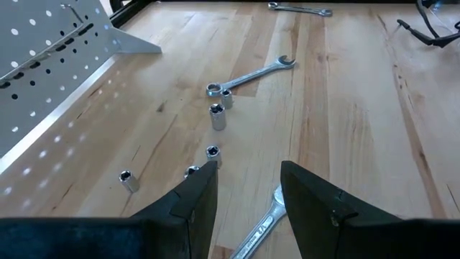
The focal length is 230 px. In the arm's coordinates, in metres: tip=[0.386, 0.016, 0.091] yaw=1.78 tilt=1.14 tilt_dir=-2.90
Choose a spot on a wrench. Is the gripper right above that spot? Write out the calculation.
Wrench: pixel (260, 224)
Where the gripper would land: (255, 244)
Error right in the picture ~ 0.005 m
Error up in the picture ~ 0.015 m
Picture right, in the arm's axes = (cos(yaw), sin(yaw)) = (cos(1.78), sin(1.78)) = (-0.208, 0.978)
Picture up, in the arm's axes = (-sin(yaw), cos(yaw)) = (-0.978, -0.208)
Move = error right * picture right + error up * picture up = 0.005 * (-0.208, 0.978) + 0.015 * (-0.978, -0.208) = (-0.016, 0.002) m
Target = tip + move = (0.386, 0.016) + (-0.016, 0.002) = (0.370, 0.018) m
Length of the move = sqrt((-0.016)**2 + 0.002**2) = 0.016 m
Lined up (within 0.02 m)? 0.016 < 0.02, so yes
